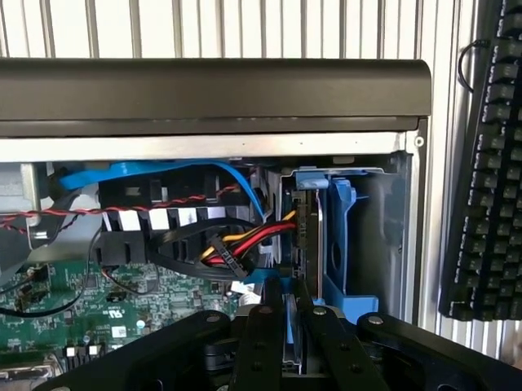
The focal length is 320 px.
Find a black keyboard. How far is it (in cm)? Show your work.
Location: (481, 284)
Edges: (480, 51), (480, 319)
Apparent span = 319 - 51 = 268 px
Real span ≈ 28.5 cm
Distance from the camera = focal length * real span / apparent span = 320 * 28.5 / 268 = 34.0 cm
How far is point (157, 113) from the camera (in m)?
0.15
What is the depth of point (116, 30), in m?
0.30
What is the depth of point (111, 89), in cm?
14.7
